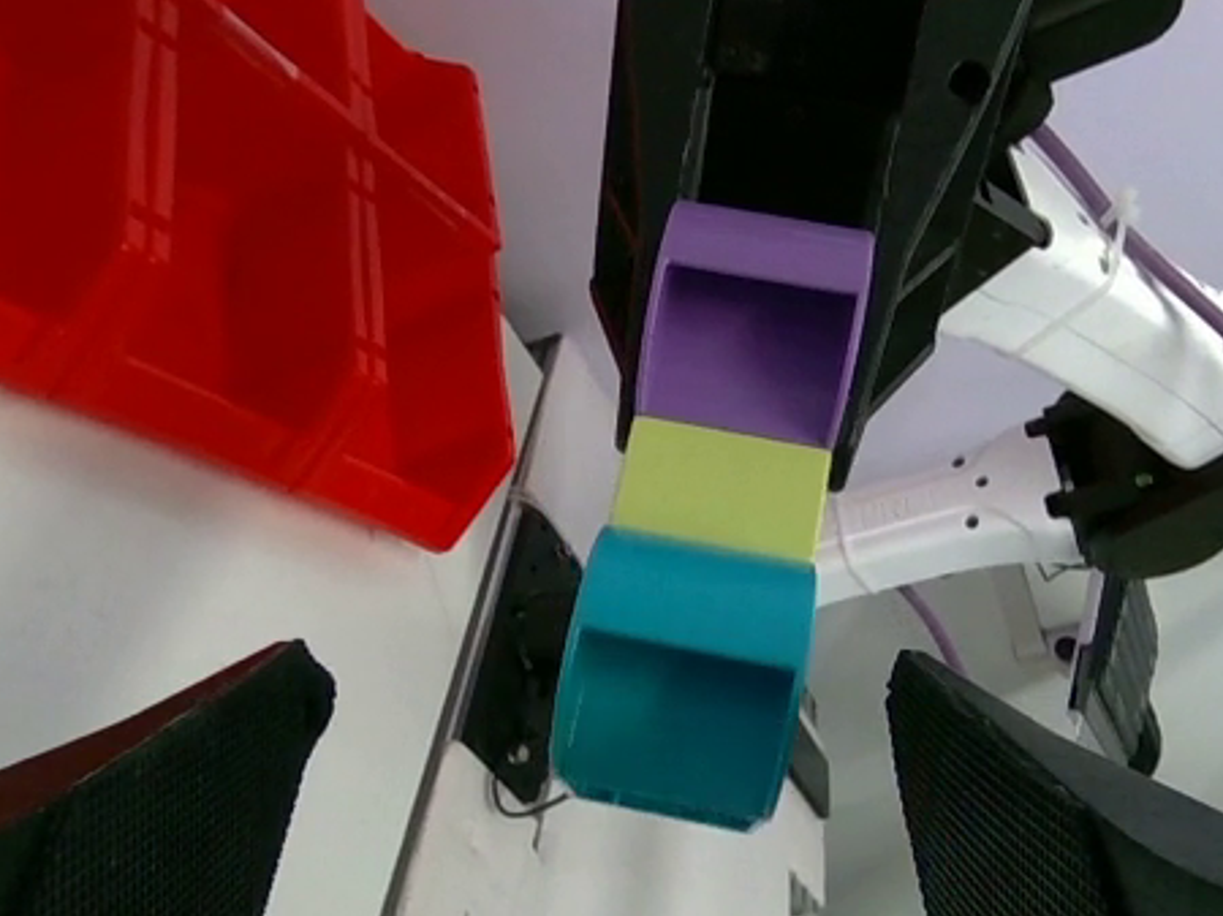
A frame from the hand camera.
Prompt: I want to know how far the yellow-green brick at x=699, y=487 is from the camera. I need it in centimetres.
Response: 15.9 centimetres.

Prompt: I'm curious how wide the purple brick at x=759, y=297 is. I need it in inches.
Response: 1.3 inches.

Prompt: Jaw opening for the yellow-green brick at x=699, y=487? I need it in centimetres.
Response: 1.7 centimetres.

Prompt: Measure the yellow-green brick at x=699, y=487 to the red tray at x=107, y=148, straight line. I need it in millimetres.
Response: 337 millimetres.

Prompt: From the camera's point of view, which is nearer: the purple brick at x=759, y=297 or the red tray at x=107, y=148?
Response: The purple brick.

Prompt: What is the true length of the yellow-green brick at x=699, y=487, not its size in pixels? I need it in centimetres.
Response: 3.0 centimetres.

